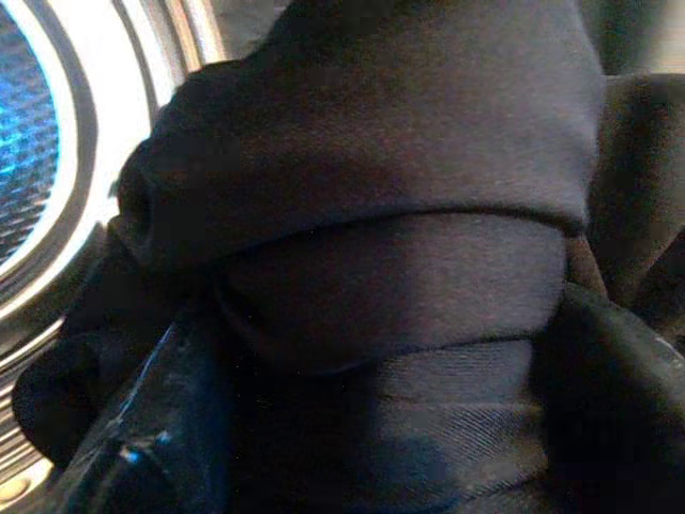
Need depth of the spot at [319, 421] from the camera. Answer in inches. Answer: Around 3 in.
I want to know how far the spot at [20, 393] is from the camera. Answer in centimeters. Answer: I'd estimate 9 cm.
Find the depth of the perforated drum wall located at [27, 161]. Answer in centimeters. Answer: 38 cm.
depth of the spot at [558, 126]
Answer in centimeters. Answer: 6 cm, roughly.
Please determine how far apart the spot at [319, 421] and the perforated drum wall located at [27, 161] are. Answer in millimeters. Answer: That's roughly 436 mm.
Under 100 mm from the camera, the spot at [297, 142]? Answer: Yes
